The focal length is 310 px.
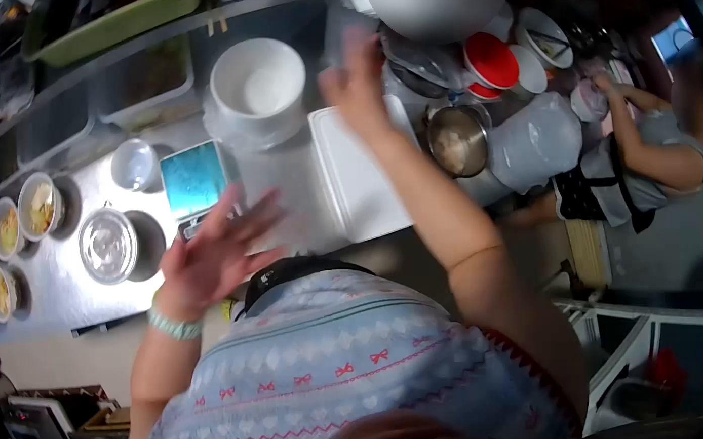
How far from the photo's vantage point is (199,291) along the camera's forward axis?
30.0 centimetres

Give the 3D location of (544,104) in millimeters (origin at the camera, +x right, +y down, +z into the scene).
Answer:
(434, -239, 557)

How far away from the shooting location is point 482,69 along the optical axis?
0.634 meters

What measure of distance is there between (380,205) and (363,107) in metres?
0.207

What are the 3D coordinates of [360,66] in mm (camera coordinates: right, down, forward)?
(15, -202, 379)

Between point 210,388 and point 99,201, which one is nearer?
point 210,388

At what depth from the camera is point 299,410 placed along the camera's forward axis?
8.62 inches

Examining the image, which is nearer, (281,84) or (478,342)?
(478,342)

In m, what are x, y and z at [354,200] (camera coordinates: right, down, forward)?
(0.005, -0.033, 0.553)

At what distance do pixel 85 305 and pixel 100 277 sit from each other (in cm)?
17.5

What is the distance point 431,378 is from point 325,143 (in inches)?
17.56

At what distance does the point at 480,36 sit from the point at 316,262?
678 millimetres

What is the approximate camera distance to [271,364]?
0.885 feet

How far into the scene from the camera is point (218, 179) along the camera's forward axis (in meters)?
0.592

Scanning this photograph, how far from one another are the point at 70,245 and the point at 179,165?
1.268 ft

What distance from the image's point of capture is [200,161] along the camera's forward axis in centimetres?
58.3

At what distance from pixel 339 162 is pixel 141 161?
0.436 meters

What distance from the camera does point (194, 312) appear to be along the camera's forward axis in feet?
1.029

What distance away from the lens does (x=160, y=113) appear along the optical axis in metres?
0.585

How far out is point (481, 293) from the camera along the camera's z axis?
307mm
